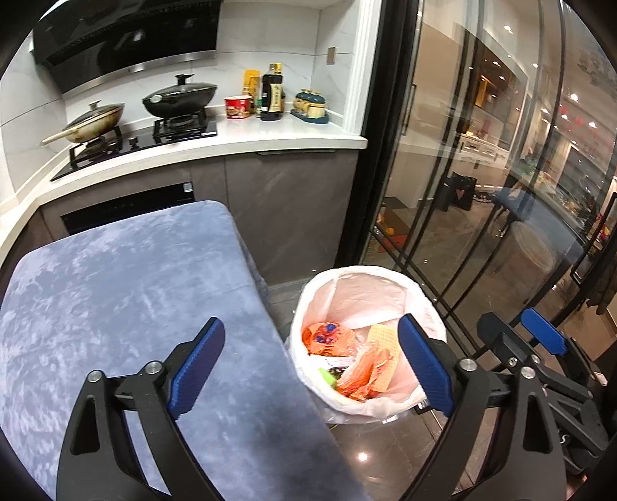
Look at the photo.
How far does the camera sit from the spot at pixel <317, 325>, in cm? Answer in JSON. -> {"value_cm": 42.4}
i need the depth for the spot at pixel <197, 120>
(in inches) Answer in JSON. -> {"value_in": 31.8}
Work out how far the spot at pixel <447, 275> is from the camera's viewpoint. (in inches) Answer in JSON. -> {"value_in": 25.9}
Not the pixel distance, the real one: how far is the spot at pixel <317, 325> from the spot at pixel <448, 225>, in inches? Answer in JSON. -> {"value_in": 19.5}
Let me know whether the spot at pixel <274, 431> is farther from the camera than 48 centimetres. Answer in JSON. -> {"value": false}
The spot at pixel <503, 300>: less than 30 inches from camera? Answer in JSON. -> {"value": true}
